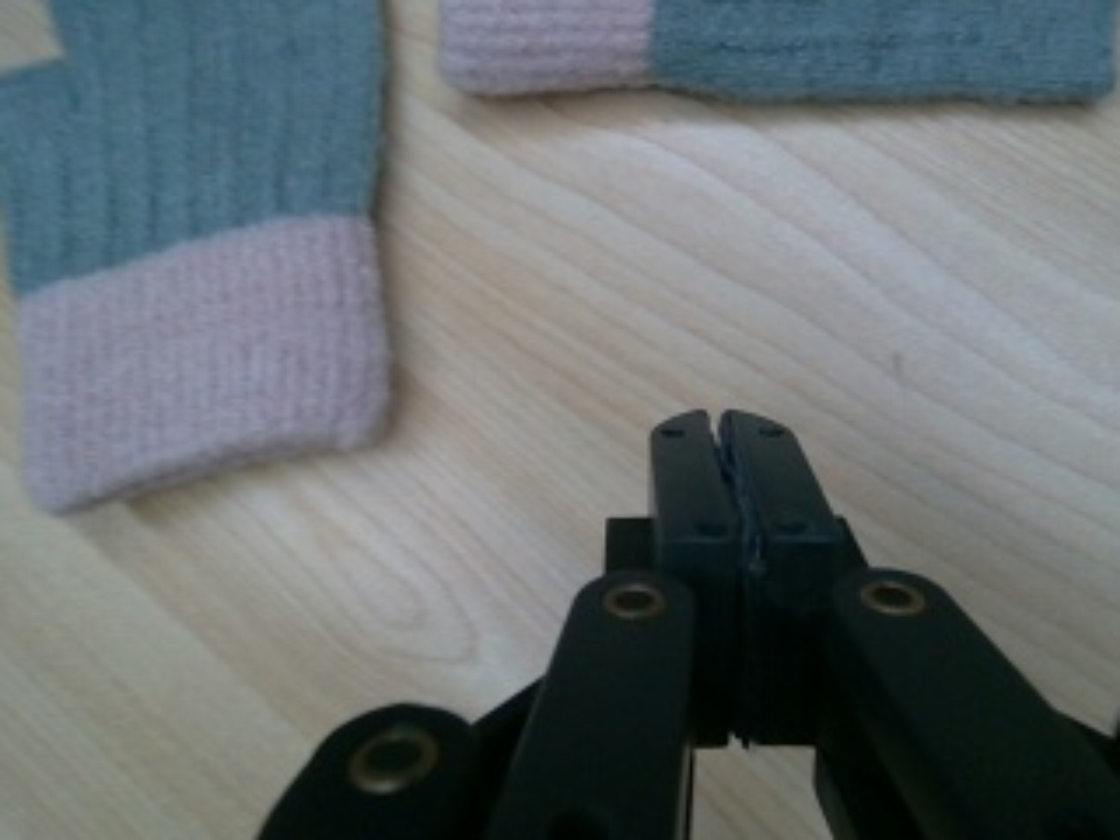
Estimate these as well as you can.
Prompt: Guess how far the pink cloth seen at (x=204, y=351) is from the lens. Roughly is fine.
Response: around 16 cm

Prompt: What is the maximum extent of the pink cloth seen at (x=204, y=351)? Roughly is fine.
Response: around 8 cm

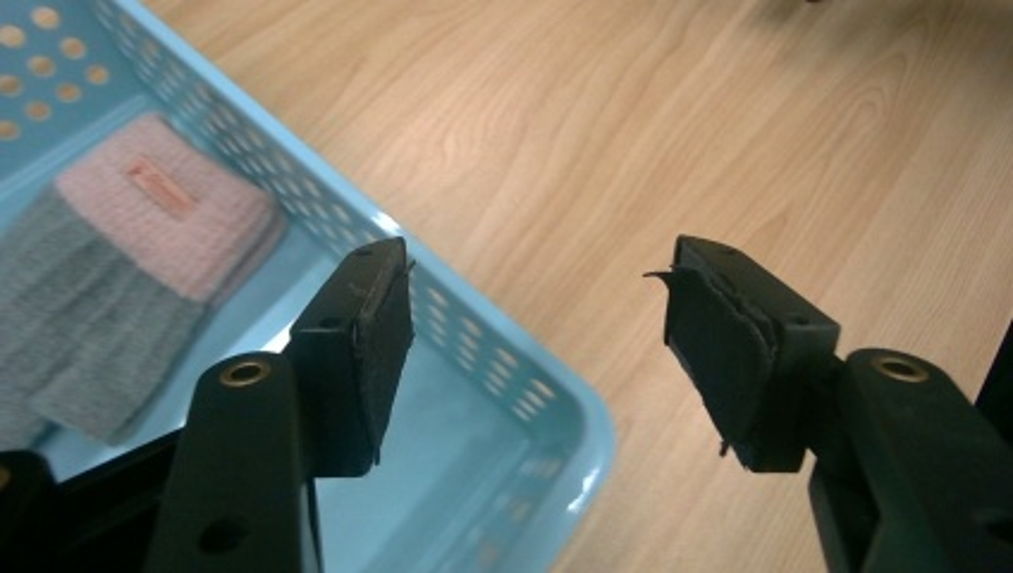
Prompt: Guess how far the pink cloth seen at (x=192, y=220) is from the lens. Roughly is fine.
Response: around 21 cm

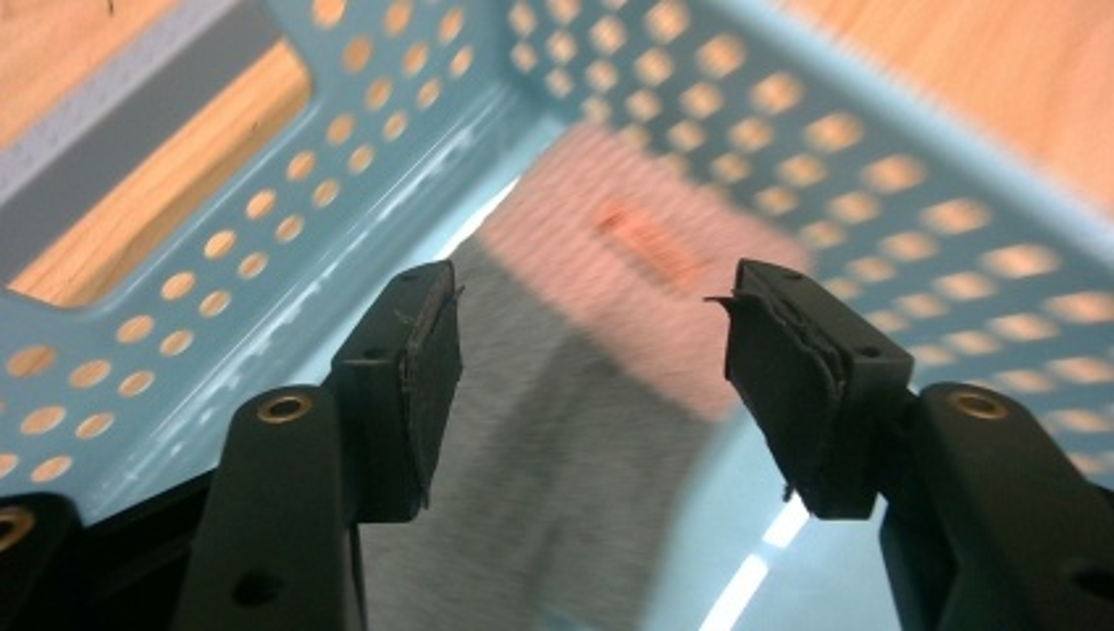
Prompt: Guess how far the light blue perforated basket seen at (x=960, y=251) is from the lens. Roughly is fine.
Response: around 12 cm

